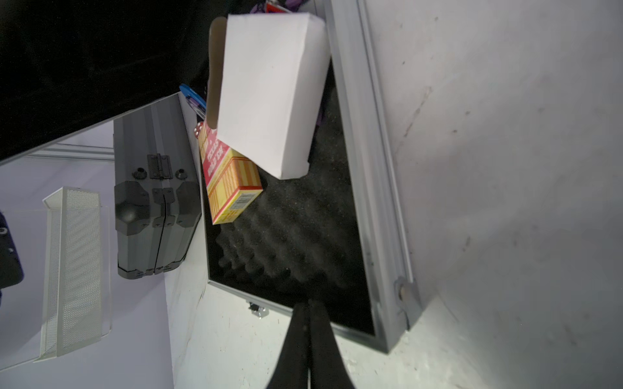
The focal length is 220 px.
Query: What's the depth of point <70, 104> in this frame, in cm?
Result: Point <70, 104> has a depth from the camera of 19.9 centimeters.
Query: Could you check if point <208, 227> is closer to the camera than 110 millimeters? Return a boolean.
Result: False
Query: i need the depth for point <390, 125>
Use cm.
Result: The camera is separated from point <390, 125> by 10.8 centimeters.
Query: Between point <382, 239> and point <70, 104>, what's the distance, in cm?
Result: The straight-line distance between point <382, 239> and point <70, 104> is 28.6 centimeters.
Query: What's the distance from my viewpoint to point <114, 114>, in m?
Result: In camera coordinates, point <114, 114> has a depth of 0.225 meters.
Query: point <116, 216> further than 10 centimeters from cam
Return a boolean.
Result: True
